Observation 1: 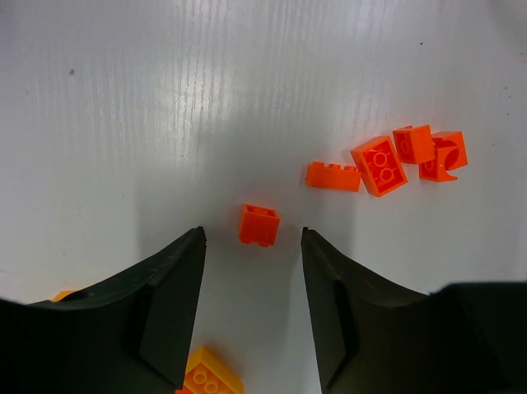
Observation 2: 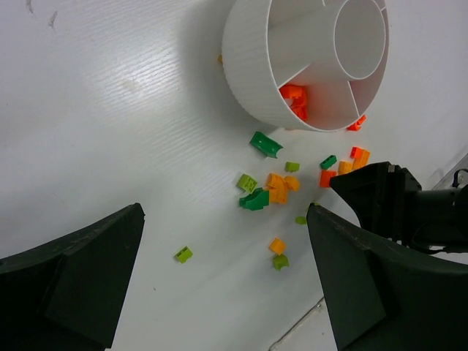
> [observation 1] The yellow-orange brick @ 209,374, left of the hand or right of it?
left
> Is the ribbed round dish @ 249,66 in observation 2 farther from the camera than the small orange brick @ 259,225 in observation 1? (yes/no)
yes
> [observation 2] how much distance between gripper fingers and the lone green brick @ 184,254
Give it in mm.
178 millimeters
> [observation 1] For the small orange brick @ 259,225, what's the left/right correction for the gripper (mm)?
right 4 millimeters
